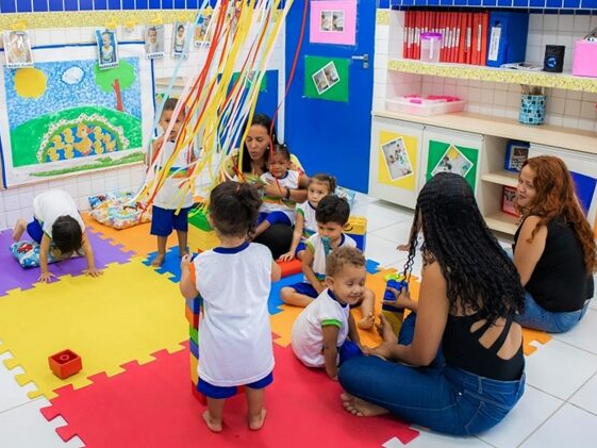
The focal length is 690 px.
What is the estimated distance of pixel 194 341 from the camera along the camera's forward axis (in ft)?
9.07

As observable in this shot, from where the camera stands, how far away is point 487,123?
16.6 feet

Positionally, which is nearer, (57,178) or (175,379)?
(175,379)

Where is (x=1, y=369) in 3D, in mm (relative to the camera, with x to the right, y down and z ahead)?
(-1381, 679, 3145)

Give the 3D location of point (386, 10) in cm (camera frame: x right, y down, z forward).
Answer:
(70, -170, 551)

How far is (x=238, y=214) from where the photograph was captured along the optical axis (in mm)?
2440

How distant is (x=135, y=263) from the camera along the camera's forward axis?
4.38m

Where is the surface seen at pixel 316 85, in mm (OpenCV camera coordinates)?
(164, -1264, 6312)

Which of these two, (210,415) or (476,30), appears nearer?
(210,415)

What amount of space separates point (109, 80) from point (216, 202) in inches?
127

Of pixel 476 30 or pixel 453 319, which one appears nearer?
pixel 453 319

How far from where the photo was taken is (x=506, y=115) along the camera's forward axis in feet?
17.6

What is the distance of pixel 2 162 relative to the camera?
4.86m

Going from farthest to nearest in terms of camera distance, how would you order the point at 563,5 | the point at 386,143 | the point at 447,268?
the point at 386,143 → the point at 563,5 → the point at 447,268

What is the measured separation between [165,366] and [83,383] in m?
0.37

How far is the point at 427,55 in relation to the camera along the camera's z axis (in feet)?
17.9

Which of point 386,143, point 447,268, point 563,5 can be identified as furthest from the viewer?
point 386,143

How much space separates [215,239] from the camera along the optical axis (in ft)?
14.4

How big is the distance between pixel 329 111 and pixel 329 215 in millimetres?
2851

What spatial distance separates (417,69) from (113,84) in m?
2.37

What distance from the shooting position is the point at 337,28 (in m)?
5.97

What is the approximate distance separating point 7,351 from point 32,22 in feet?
8.39

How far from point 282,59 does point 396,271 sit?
303 cm
